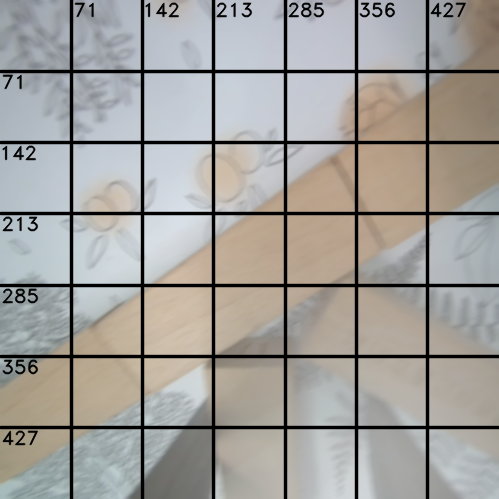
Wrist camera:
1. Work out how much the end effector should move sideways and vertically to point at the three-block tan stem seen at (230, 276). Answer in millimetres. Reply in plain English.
The sideways and vertical offset from the gripper's axis to the three-block tan stem seen at (230, 276) is 15 millimetres left and 51 millimetres up.
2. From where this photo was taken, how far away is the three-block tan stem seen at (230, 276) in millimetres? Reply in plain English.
The camera sees the three-block tan stem seen at (230, 276) at a depth of 71 millimetres.
